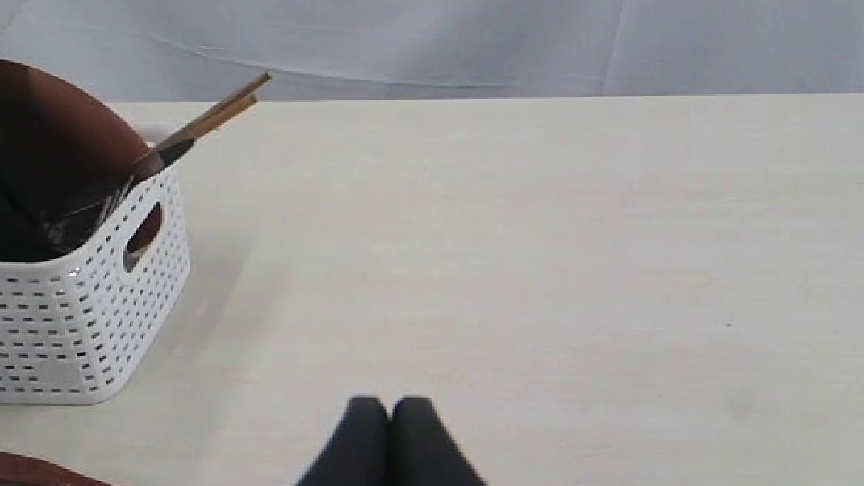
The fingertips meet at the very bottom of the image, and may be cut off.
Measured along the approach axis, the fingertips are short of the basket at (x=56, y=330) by 22.3 centimeters.
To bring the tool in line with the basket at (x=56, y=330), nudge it left.
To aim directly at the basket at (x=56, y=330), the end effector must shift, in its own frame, down.
